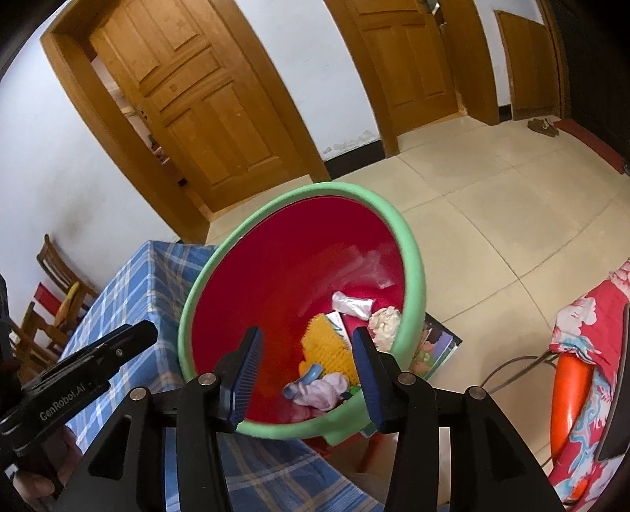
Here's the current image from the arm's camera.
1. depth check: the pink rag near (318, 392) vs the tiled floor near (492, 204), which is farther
tiled floor
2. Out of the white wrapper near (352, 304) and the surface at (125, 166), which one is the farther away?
surface at (125, 166)
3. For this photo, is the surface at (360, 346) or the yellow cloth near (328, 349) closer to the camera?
surface at (360, 346)
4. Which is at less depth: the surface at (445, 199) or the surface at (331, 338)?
surface at (331, 338)
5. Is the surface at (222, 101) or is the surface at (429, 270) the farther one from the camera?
surface at (222, 101)
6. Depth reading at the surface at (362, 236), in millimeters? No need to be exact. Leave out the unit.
261
